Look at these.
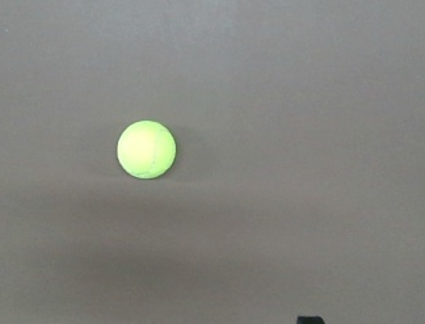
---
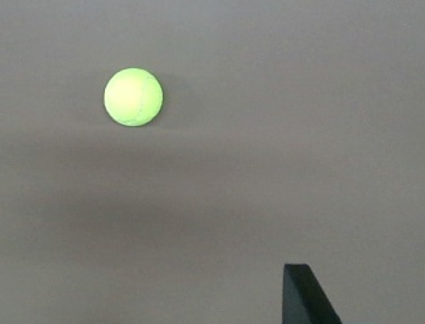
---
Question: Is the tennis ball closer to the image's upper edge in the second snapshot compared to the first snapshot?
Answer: yes

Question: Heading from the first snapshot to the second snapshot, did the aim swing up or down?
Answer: down

